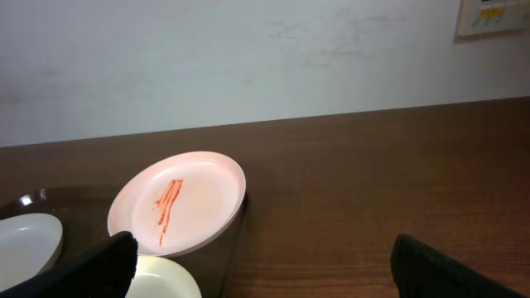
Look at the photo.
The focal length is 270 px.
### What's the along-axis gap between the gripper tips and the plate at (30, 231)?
8.7 in.

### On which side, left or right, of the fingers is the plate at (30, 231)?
Left.

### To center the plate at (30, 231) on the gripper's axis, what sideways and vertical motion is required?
Left 13.1 in and down 7.6 in.

